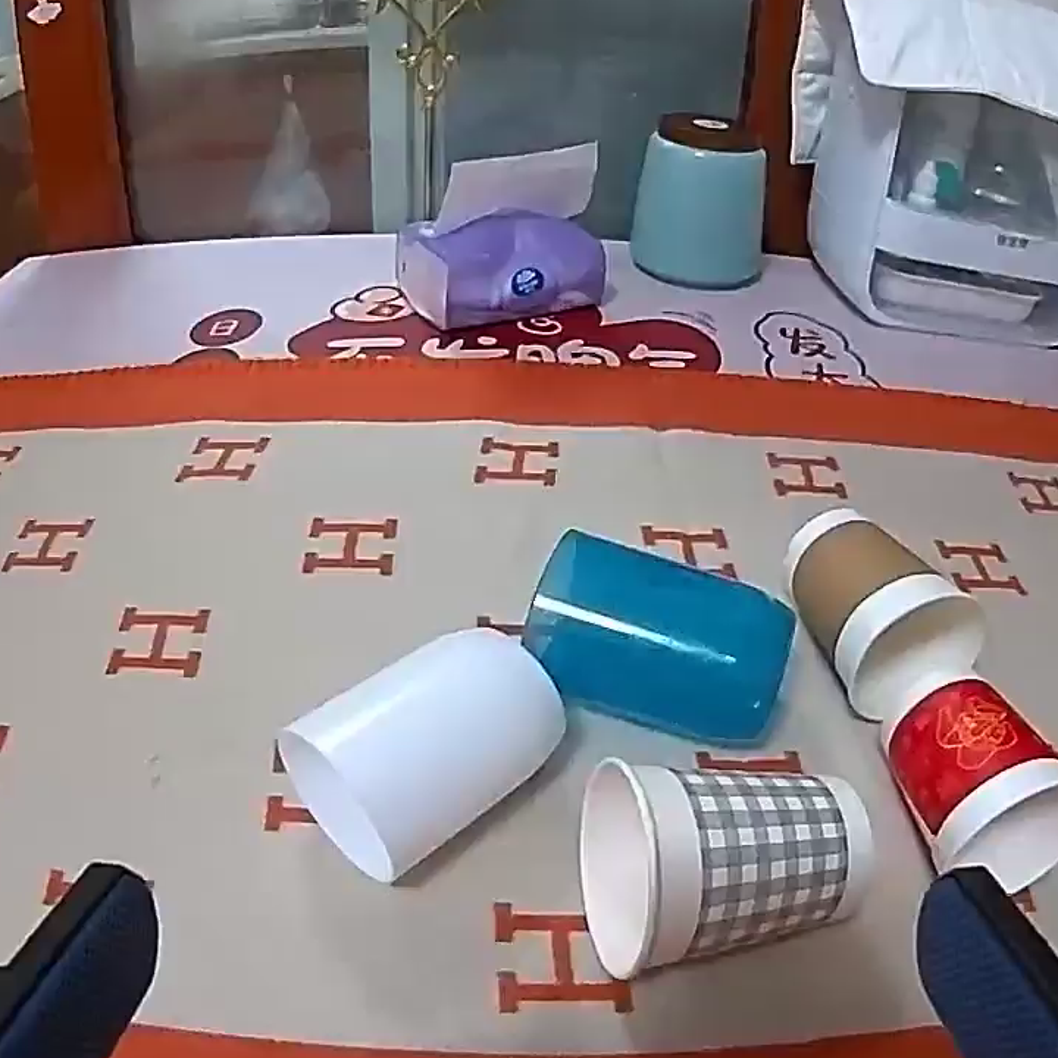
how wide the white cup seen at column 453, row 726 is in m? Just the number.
0.061
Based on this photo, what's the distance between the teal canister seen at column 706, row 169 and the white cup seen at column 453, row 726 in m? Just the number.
0.537
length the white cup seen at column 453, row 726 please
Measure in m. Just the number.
0.100
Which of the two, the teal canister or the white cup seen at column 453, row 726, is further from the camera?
teal canister
